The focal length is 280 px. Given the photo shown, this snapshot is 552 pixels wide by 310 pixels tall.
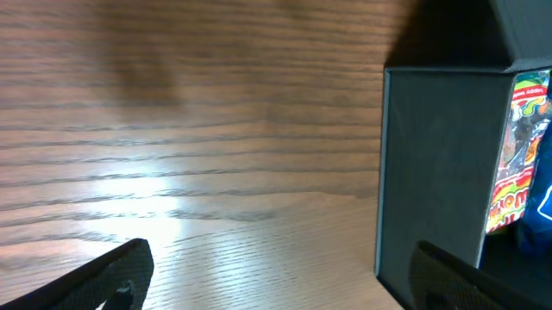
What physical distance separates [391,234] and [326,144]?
9.2 centimetres

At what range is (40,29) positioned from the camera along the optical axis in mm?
126

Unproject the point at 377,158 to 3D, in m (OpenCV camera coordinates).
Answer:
(0.074, 0.003, 0.209)

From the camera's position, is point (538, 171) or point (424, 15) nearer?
point (424, 15)

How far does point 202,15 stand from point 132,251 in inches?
4.65

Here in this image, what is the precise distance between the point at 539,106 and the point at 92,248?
1.055 ft

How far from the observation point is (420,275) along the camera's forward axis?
8.8 centimetres

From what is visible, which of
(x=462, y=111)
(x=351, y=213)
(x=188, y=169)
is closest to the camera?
(x=462, y=111)

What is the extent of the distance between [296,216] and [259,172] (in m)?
0.046

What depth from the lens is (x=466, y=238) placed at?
0.152 meters

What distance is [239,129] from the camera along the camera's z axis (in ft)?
0.556

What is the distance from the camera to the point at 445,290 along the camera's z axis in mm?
75

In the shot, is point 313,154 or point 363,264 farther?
point 363,264

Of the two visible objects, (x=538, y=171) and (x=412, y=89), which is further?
(x=538, y=171)

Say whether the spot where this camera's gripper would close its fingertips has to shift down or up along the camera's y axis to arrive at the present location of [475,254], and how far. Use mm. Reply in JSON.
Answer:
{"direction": "down", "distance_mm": 19}

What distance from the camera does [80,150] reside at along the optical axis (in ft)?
0.477

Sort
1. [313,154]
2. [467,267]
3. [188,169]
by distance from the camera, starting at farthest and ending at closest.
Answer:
[313,154] > [188,169] > [467,267]

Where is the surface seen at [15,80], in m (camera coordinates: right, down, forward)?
(-0.122, -0.035, 0.129)

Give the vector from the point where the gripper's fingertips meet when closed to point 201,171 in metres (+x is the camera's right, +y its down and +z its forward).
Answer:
(-0.046, -0.024, 0.075)

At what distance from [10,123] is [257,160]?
0.411 feet

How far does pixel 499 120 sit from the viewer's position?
0.409 feet

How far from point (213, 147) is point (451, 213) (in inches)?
5.60

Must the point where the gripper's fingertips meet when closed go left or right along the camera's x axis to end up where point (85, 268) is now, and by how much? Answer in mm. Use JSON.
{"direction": "left", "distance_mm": 48}

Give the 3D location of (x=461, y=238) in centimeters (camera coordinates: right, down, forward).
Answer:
(10.2, 4.6, 15.4)

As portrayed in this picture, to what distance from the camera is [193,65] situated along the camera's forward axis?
0.150m

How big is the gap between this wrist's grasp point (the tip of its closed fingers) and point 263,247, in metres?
0.112

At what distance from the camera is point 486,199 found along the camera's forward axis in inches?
5.39
